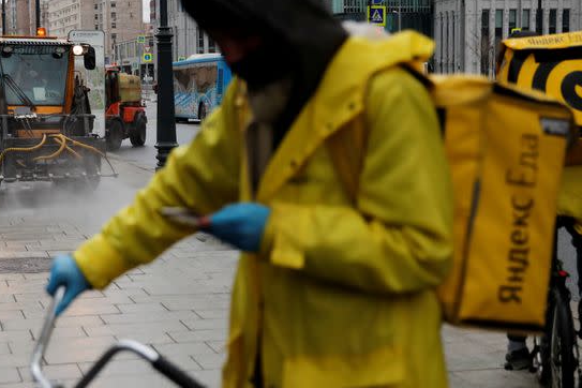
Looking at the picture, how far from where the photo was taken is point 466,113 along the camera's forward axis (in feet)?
7.63

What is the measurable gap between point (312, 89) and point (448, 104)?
314mm

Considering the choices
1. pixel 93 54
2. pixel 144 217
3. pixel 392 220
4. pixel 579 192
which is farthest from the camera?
pixel 93 54

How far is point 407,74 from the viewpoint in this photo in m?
2.25

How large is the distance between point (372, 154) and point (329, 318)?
374 millimetres

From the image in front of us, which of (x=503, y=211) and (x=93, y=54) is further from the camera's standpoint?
(x=93, y=54)

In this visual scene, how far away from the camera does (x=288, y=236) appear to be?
2.13 meters

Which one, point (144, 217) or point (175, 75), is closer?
point (144, 217)

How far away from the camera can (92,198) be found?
51.2 feet

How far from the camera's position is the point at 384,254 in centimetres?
213

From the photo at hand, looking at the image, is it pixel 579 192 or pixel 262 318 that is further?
pixel 579 192

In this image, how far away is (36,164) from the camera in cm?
1648

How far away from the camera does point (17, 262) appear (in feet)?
32.0

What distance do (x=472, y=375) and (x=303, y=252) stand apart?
13.0 feet

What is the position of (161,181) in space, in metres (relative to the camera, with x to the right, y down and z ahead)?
(-0.33, -0.03, 2.65)

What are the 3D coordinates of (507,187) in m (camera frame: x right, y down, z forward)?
(0.49, -0.02, 2.38)

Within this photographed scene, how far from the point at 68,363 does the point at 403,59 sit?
435cm

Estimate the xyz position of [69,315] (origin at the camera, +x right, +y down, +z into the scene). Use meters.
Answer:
(-1.56, 0.86, 7.29)

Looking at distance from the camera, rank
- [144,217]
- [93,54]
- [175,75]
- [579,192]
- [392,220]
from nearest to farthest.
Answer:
[392,220] → [144,217] → [579,192] → [93,54] → [175,75]

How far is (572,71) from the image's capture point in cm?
479

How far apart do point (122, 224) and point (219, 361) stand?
3.61 meters

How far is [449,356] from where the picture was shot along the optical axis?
6260mm

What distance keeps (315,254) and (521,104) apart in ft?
2.13
